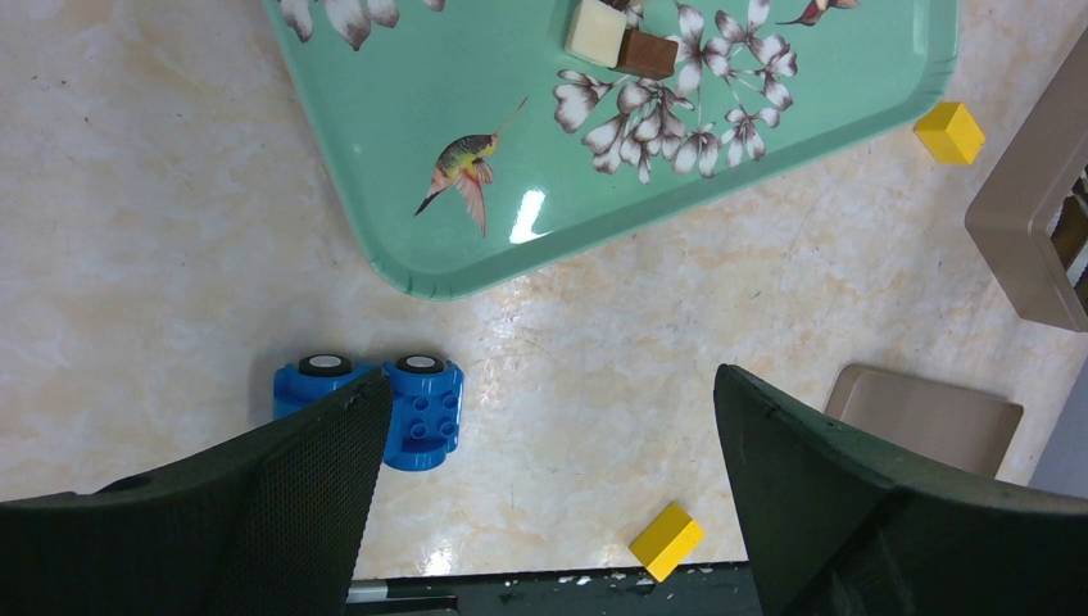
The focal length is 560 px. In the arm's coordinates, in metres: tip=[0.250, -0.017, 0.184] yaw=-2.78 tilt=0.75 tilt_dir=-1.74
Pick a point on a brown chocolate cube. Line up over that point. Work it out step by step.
Brown chocolate cube: at (647, 51)
Going straight down, the gripper lands at: (421, 279)
Error right in the picture ≈ 0.125 m
Error up in the picture ≈ 0.118 m
Picture right, in the arm's axes = (cos(yaw), sin(yaw)) = (cos(-2.78), sin(-2.78)) = (-0.935, -0.354)
Picture up, in the arm's axes = (-sin(yaw), cos(yaw)) = (0.354, -0.935)
Move = error right × picture right + error up × picture up = 0.125 × (-0.935, -0.354) + 0.118 × (0.354, -0.935) = (-0.075, -0.155) m
New position = tip + move = (0.250, -0.017) + (-0.075, -0.155) = (0.175, -0.172) m
Distance to move = √((-0.075)² + (-0.155)²) = 0.172 m
Lined up already (within 0.02 m)? 0.172 ≥ 0.02, so no
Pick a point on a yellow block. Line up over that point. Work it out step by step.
Yellow block: at (670, 538)
Going straight down, the gripper lands at: (421, 279)
Error right in the picture ≈ 0.174 m
Error up in the picture ≈ -0.210 m
Picture right, in the arm's axes = (cos(yaw), sin(yaw)) = (cos(-2.78), sin(-2.78)) = (-0.935, -0.354)
Picture up, in the arm's axes = (-sin(yaw), cos(yaw)) = (0.354, -0.935)
Move = error right × picture right + error up × picture up = 0.174 × (-0.935, -0.354) + (-0.210) × (0.354, -0.935) = (-0.237, 0.135) m
New position = tip + move = (0.250, -0.017) + (-0.237, 0.135) = (0.013, 0.118) m
Distance to move = √((-0.237)² + 0.135²) = 0.273 m
Lined up already (within 0.02 m)? 0.273 ≥ 0.02, so no
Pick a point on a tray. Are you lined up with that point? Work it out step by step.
Tray: at (814, 82)
Going straight down, the gripper lands at: (421, 279)
Error right in the picture ≈ 0.272 m
Error up in the picture ≈ 0.114 m
Picture right, in the arm's axes = (cos(yaw), sin(yaw)) = (cos(-2.78), sin(-2.78)) = (-0.935, -0.354)
Picture up, in the arm's axes = (-sin(yaw), cos(yaw)) = (0.354, -0.935)
Move = error right × picture right + error up × picture up = 0.272 × (-0.935, -0.354) + 0.114 × (0.354, -0.935) = (-0.214, -0.203) m
New position = tip + move = (0.250, -0.017) + (-0.214, -0.203) = (0.036, -0.220) m
Distance to move = √((-0.214)² + (-0.203)²) = 0.295 m
Lined up (within 0.02 m)? 0.295 ≥ 0.02, so no
